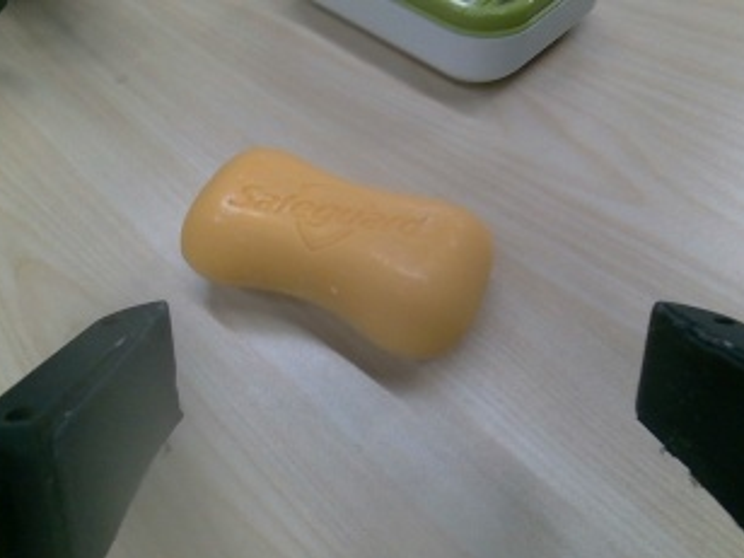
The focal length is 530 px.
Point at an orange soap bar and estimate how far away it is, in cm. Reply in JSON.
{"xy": [375, 252], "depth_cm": 14.2}
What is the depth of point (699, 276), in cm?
16.7
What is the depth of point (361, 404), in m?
0.150
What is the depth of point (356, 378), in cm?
15.4
